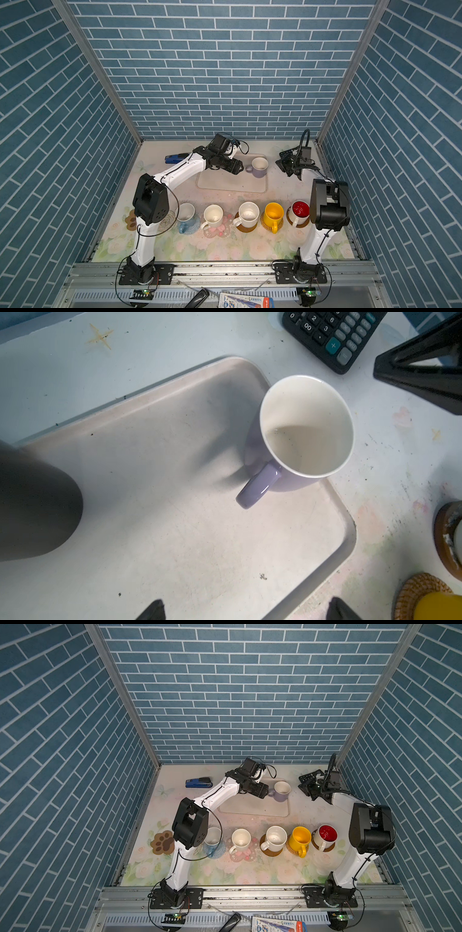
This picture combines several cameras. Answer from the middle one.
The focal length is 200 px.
Prompt: what in-plane offset gets the end effector aligned with the black cup near (x=8, y=495) in the wrist cam view
A. 134 millimeters left / 32 millimeters up
B. 134 millimeters left / 32 millimeters down
C. 134 millimeters right / 32 millimeters up
D. 134 millimeters right / 32 millimeters down
Response: A

Prompt: To aim at the black calculator near (x=337, y=324), where should the TCP go, across and up or down?
A. 135 millimeters right / 151 millimeters down
B. 135 millimeters right / 151 millimeters up
C. 135 millimeters left / 151 millimeters down
D. 135 millimeters left / 151 millimeters up
Response: B

Prompt: What is the forward (approach-axis) distance from the jaw tips to the black calculator near (x=337, y=324)?
A. 159 millimeters
B. 298 millimeters
Response: B

Prompt: How far is the black cup near (x=8, y=495) from where the picture was taken?
A. 32 millimeters
B. 117 millimeters
C. 61 millimeters
Response: B

